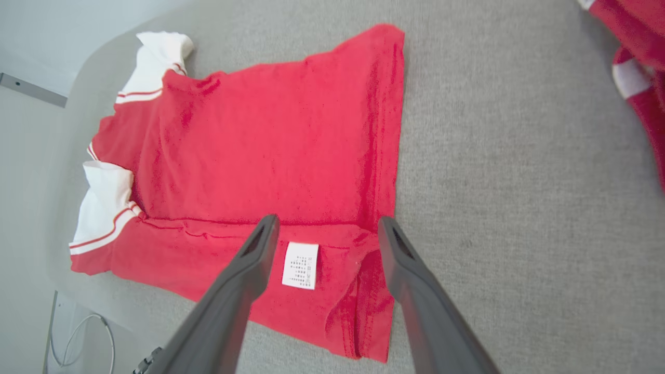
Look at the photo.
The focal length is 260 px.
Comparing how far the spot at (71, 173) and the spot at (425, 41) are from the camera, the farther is the spot at (71, 173).
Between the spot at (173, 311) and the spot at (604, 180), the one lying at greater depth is the spot at (173, 311).
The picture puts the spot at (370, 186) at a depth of 0.185m.
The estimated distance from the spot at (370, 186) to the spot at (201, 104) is 0.196m.
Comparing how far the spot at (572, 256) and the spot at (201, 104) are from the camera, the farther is the spot at (201, 104).
